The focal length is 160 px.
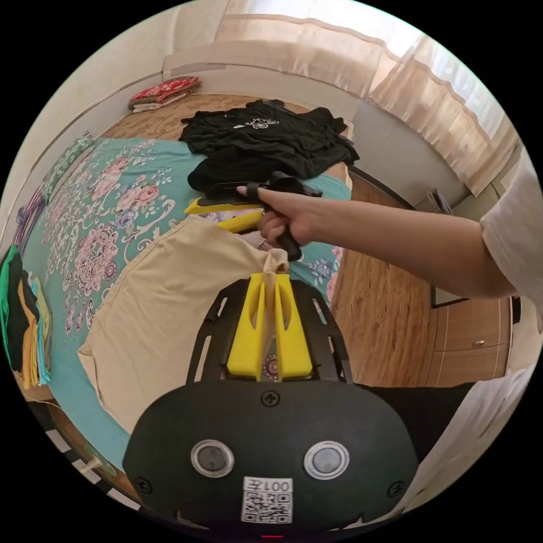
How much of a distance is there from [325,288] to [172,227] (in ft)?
1.230

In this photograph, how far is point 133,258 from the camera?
0.286 m

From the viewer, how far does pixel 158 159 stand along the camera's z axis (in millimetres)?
405

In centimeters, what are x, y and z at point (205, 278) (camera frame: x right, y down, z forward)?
(-13.1, 0.4, 29.1)

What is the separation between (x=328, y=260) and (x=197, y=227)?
298 mm

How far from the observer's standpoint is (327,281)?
330 mm

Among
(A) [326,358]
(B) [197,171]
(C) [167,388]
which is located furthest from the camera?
(B) [197,171]

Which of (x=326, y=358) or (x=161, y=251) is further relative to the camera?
(x=161, y=251)

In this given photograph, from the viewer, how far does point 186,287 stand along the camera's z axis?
0.935ft

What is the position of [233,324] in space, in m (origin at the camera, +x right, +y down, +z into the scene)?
(-0.021, 0.025, 0.081)

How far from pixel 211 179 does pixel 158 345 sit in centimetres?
39.7

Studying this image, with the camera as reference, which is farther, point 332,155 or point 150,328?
point 332,155

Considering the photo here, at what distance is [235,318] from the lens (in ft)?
0.278

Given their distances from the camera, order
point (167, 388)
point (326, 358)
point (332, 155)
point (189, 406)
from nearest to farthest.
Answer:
1. point (189, 406)
2. point (326, 358)
3. point (167, 388)
4. point (332, 155)

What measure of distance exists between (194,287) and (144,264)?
137mm

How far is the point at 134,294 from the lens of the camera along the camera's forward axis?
0.260m

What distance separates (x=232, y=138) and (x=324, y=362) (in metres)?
0.632

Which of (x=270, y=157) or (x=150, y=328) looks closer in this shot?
(x=150, y=328)

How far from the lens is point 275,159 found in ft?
1.220

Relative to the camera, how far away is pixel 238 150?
1.217 ft

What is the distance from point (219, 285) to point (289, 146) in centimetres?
45.0

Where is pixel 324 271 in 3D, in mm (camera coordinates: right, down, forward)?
(108, -11, 334)

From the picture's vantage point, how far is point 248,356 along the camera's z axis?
0.219 ft
